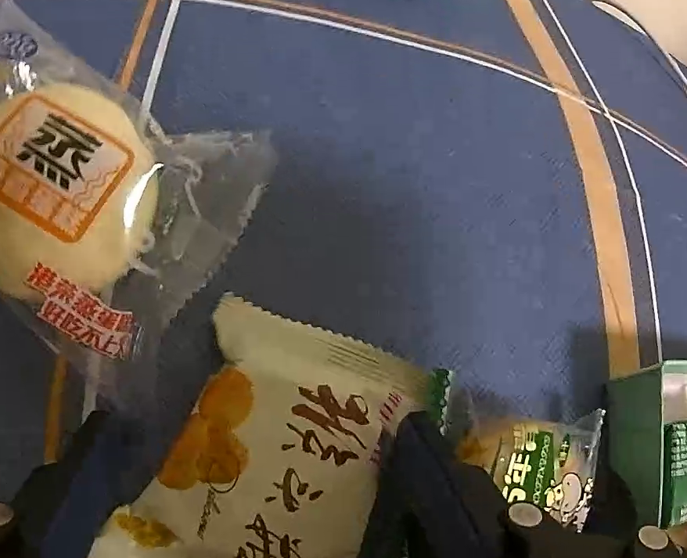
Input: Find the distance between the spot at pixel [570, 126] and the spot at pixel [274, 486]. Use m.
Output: approx. 0.22 metres
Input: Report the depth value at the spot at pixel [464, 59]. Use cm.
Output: approx. 21 centimetres
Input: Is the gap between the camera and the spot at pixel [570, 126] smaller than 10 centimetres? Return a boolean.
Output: false
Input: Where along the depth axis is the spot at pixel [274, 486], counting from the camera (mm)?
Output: approx. 104 millimetres
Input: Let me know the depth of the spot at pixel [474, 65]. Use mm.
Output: approx. 216 millimetres
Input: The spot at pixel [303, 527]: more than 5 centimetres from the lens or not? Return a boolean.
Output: true
